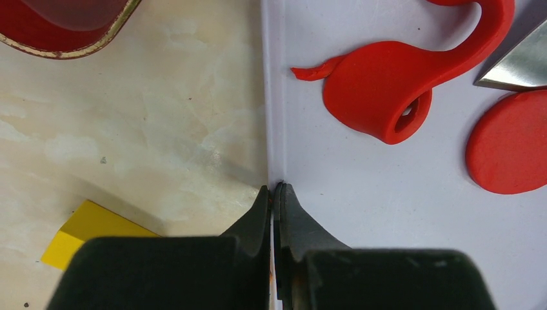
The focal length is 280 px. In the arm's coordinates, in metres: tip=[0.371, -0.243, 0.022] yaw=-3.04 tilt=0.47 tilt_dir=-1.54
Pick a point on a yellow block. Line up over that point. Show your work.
Yellow block: at (93, 222)
Spot straight below the gripper: (277, 186)
Gap right in the image ~ -0.095 m
Gap up in the image ~ -0.012 m
Image right, in the arm's axes = (cos(yaw), sin(yaw)) = (cos(-3.04), sin(-3.04)) = (-0.995, -0.101)
Image up, in the arm's axes = (-sin(yaw), cos(yaw)) = (0.101, -0.995)
Move = gap right * image right + gap up * image up = -0.095 * (-0.995, -0.101) + (-0.012) * (0.101, -0.995) = (0.093, 0.022) m
Goal = tip + move = (0.371, -0.243) + (0.093, 0.022) = (0.464, -0.221) m
Distance to move = sqrt(0.093**2 + 0.022**2) = 0.096 m
Already lined up (within 0.02 m)? 0.096 >= 0.02, so no
